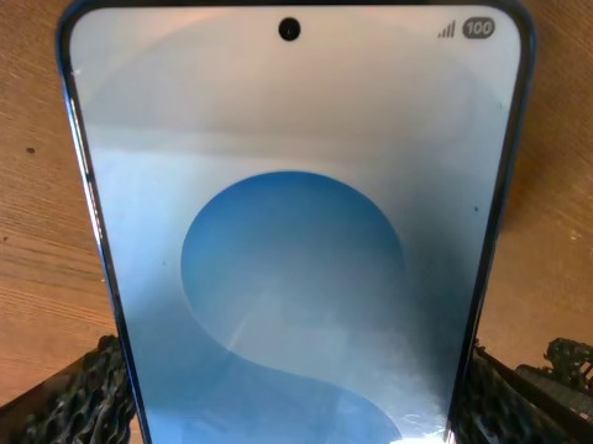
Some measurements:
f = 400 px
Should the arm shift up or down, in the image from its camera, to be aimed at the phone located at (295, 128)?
up
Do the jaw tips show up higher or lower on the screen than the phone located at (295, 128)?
lower
